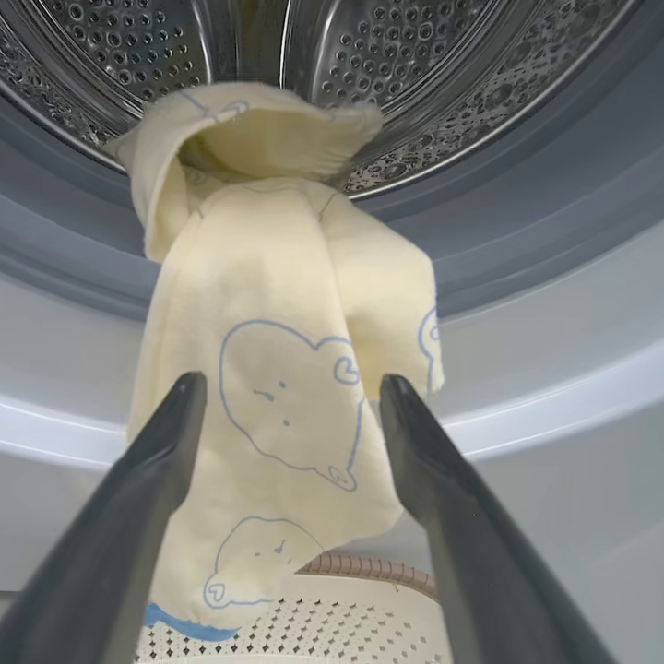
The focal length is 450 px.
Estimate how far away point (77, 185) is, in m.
0.169
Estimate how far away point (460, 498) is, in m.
0.073
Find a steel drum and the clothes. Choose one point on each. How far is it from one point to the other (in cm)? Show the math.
Steel drum: at (440, 55), depth ≈ 42.9 cm
Clothes: at (274, 369), depth ≈ 16.0 cm
Difference across the image ≈ 30.8 cm
Depth difference = 42.9 - 16.0 = 26.9 cm
Straight-line distance = sqrt(difference across the image^2 + depth difference^2) = sqrt(30.8^2 + 26.9^2) = 40.9 cm
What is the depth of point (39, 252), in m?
0.149
